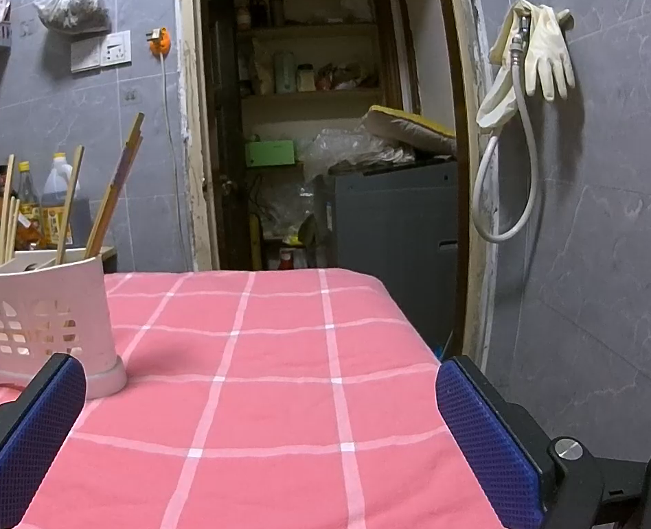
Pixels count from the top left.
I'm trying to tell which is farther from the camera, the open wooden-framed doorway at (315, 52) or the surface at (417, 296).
open wooden-framed doorway at (315, 52)
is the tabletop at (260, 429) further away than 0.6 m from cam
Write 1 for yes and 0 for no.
0
